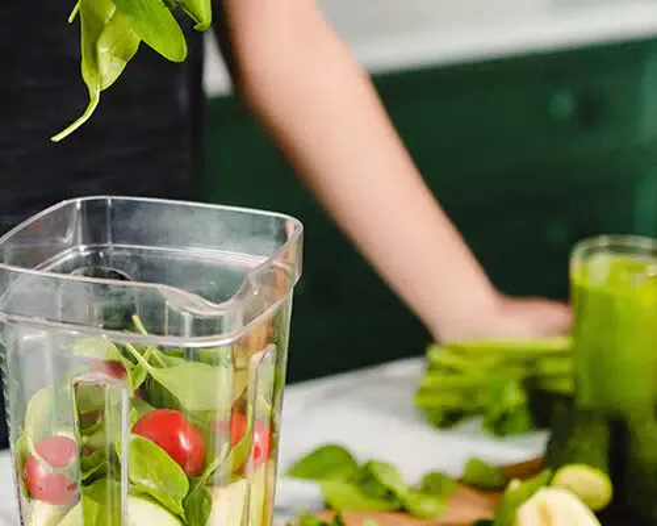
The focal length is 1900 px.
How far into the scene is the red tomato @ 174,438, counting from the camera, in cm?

93.4 cm or so.

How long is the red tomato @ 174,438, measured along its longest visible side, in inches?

Roughly 1.5 in.

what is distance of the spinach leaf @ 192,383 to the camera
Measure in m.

Depth: 0.931 m.

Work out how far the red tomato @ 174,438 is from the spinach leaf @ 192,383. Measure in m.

They're about 0.029 m apart.

